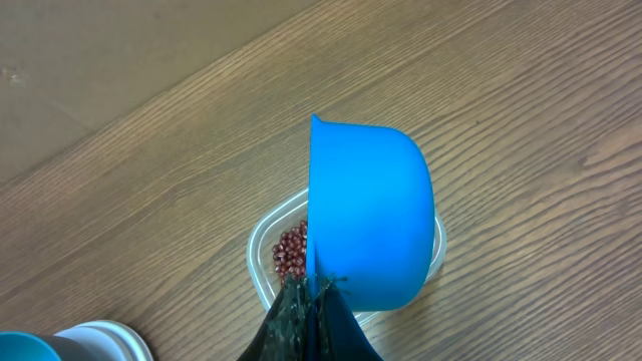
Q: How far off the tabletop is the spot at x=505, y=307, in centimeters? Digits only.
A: 0.0
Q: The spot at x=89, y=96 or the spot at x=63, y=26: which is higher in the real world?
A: spot at x=63, y=26
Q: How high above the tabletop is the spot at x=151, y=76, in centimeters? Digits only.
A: 3.0
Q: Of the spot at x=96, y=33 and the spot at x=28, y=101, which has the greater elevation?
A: spot at x=96, y=33
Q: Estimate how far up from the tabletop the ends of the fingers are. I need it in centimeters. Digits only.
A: 24.0
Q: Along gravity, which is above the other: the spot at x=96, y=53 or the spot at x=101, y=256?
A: spot at x=96, y=53
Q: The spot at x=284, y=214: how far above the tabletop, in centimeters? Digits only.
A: 6.4
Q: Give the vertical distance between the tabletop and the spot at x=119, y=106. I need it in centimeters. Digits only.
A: 1.5
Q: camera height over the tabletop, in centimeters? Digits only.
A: 33.9
